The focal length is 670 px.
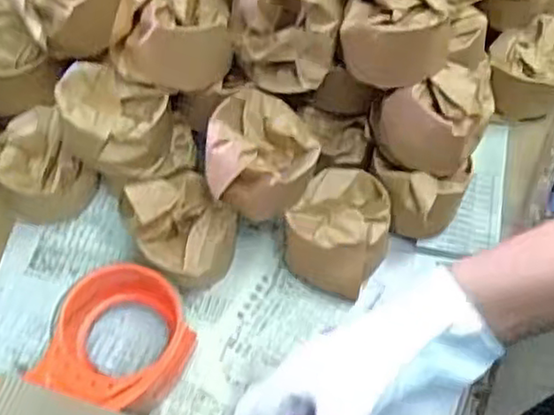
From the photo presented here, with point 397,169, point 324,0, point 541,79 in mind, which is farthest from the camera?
point 541,79

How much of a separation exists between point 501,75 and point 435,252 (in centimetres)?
16.8

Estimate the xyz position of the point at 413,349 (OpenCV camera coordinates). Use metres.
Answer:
(0.072, 0.075, 0.353)

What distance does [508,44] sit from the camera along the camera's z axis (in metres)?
0.574

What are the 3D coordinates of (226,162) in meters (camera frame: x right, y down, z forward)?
(-0.033, -0.029, 0.445)

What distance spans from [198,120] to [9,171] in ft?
0.476

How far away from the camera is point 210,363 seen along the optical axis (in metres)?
0.489

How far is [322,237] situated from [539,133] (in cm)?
24.5

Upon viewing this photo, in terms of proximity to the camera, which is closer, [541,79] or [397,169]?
[397,169]

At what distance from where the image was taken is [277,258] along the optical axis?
1.737 ft

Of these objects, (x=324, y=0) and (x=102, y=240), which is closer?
(x=324, y=0)

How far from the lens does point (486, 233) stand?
535mm

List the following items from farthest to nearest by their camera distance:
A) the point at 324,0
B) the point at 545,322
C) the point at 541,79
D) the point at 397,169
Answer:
the point at 541,79, the point at 397,169, the point at 324,0, the point at 545,322

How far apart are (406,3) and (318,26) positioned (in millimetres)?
60

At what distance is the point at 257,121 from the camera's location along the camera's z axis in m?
0.476

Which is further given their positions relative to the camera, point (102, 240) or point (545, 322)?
point (102, 240)

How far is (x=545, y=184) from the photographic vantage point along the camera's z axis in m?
0.569

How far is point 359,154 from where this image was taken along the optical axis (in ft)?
1.744

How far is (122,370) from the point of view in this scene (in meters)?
0.489

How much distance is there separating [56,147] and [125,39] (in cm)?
10.5

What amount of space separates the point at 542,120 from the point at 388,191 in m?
0.184

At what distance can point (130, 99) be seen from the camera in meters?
0.480

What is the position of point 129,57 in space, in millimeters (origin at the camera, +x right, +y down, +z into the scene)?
(-102, -104, 469)
